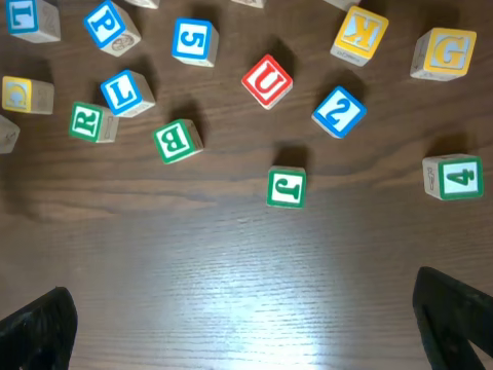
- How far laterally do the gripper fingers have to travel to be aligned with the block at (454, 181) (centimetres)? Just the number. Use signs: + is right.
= 16.6
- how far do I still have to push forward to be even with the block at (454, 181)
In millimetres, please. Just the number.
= 157
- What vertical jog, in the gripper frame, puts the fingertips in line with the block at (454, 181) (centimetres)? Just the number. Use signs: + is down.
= 3.1
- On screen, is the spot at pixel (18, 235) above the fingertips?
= yes
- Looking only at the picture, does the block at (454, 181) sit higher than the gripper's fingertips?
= yes
